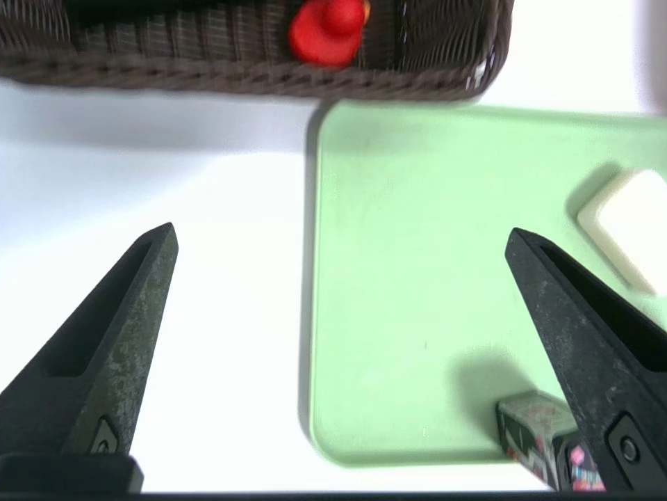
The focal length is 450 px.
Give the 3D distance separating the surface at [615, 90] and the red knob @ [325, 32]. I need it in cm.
~24.6 cm
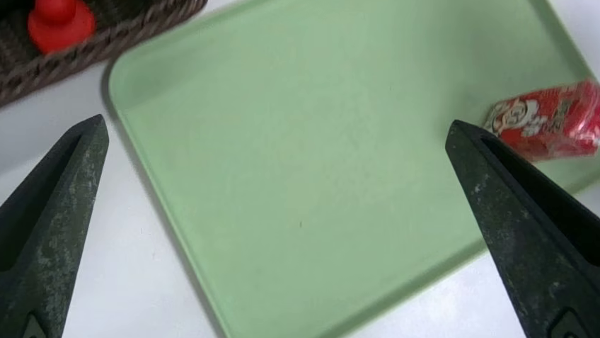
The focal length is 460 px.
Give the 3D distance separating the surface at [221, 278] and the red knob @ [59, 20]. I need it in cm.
~22.0 cm
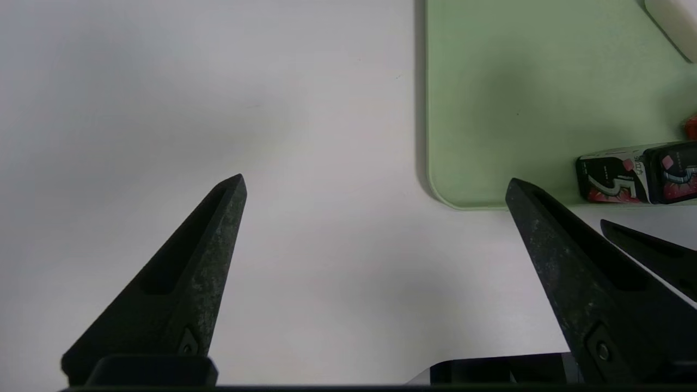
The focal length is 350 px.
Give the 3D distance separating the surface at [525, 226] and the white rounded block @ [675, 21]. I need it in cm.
~35.0 cm
